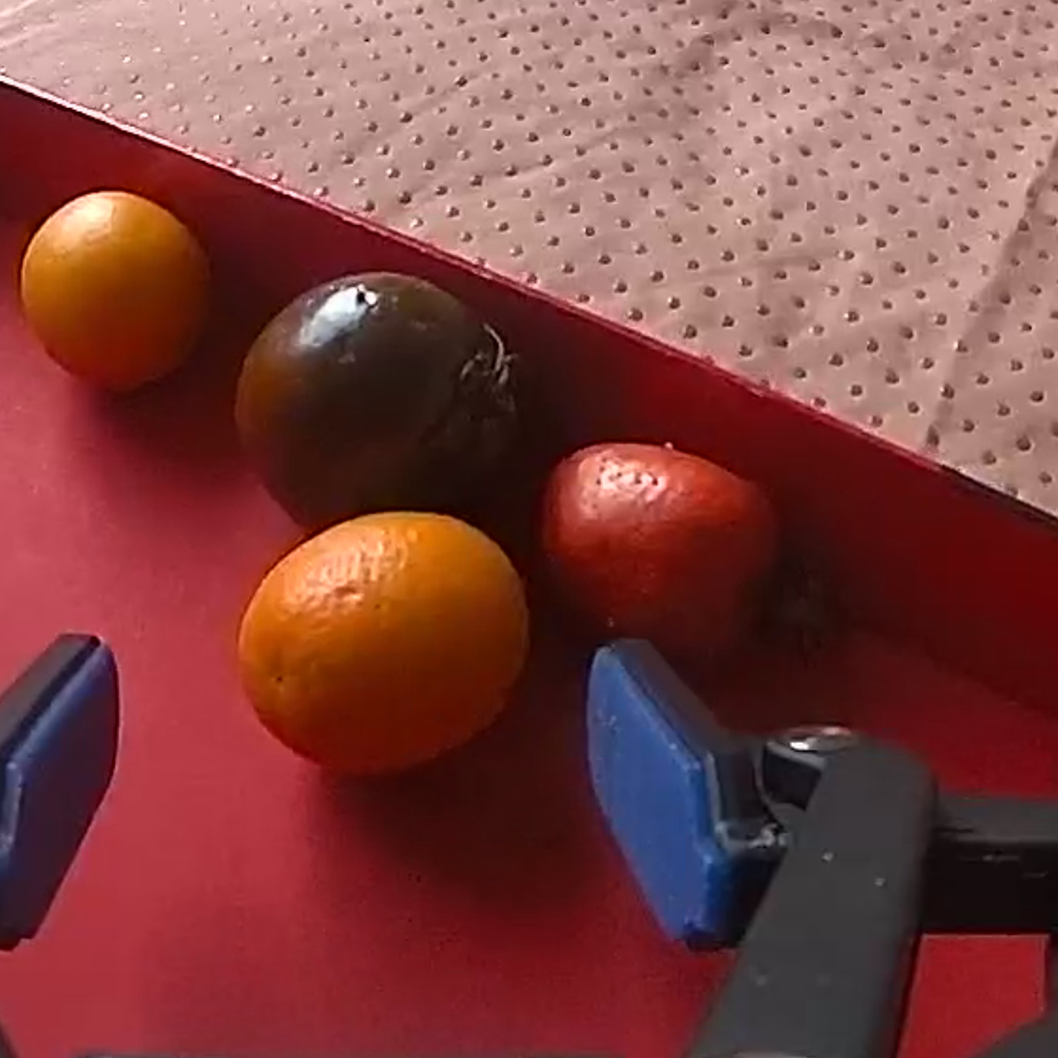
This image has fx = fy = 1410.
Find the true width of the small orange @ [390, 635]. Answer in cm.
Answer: The width across the small orange @ [390, 635] works out to 3.6 centimeters.
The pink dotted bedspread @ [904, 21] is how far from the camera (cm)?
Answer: The z-distance from the camera to the pink dotted bedspread @ [904, 21] is 29.0 centimeters.
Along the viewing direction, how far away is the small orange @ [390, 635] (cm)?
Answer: The small orange @ [390, 635] appears at a camera distance of 16.5 centimeters.
